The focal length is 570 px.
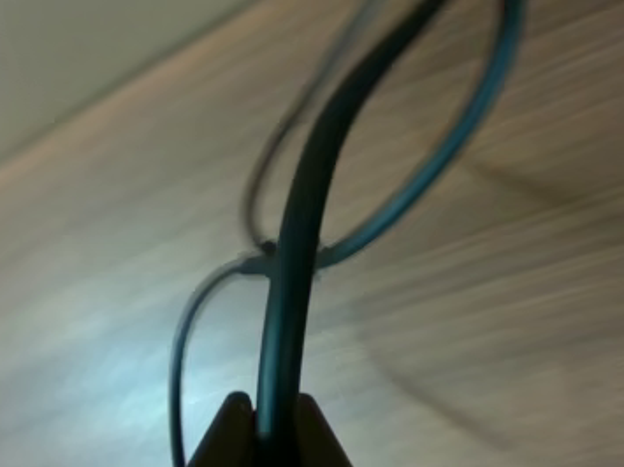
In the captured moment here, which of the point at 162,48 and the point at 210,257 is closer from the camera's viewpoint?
the point at 210,257

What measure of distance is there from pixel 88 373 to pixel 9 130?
0.210m

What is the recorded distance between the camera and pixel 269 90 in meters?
0.384

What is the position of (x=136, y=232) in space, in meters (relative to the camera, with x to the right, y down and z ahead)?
(-0.130, -0.001, 0.413)

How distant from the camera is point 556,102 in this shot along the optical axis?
0.310 m

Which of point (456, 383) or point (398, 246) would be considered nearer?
point (456, 383)

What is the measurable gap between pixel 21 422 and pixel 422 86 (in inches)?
15.13

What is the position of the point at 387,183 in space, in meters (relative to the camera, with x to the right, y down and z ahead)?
(0.044, -0.030, 0.342)

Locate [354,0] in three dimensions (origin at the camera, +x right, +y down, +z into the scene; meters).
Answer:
(0.027, -0.152, 0.368)

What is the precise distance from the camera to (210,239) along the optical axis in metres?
0.386

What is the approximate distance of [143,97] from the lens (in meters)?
0.430

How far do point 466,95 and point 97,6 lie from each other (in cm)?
24.2

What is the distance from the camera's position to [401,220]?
1.100ft

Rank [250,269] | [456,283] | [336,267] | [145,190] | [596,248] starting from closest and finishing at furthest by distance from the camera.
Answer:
[596,248] → [456,283] → [336,267] → [250,269] → [145,190]

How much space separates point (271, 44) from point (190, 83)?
69 millimetres

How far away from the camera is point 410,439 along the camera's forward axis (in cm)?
31.5

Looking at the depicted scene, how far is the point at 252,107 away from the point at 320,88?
51 mm

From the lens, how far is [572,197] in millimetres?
301

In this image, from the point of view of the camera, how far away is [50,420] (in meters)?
0.420

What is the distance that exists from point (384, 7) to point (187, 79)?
15.2 cm

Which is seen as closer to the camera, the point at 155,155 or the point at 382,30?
the point at 382,30

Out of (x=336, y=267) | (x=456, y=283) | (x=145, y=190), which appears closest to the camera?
(x=456, y=283)

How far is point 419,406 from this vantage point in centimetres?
31.6
